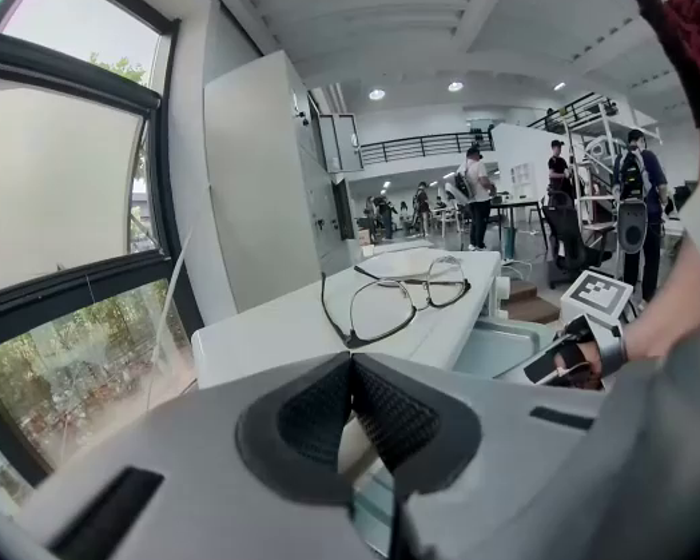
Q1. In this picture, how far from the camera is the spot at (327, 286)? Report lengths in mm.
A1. About 271mm.

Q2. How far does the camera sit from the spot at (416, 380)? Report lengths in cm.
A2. About 7.5cm.

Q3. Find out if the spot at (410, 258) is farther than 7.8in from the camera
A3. Yep.

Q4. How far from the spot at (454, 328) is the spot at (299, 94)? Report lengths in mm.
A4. About 1052mm.

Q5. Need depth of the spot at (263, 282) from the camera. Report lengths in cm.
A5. About 77.6cm.

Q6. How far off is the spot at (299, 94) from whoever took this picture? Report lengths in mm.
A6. About 664mm.

